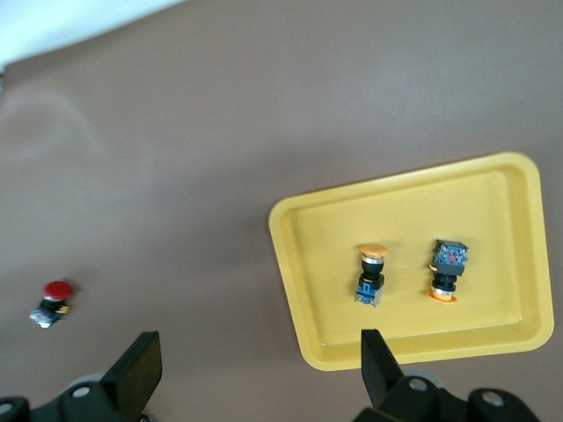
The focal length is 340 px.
distance pixel (122,193) and pixel (225,225)
(in centimeters) Roughly is fine.
=> 17 centimetres.
Where along the depth axis is pixel (384,135), counting from the camera? (in centimeters) Roughly is fine.
=> 44 centimetres.
the depth at pixel (496,375)? (in centimeters) Roughly is fine.
=> 48 centimetres.
